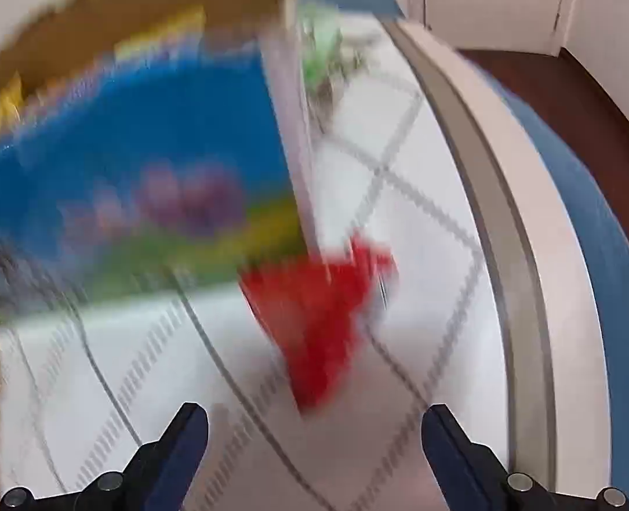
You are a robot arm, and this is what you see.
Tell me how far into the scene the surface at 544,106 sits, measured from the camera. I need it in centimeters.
131.7 centimeters
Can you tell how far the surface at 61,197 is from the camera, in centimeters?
9.5 centimeters
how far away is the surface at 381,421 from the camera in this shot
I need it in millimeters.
126 millimeters
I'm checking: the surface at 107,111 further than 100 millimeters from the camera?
No
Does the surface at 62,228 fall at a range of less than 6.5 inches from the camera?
Yes
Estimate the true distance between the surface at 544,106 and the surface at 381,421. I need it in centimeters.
176.9 centimeters
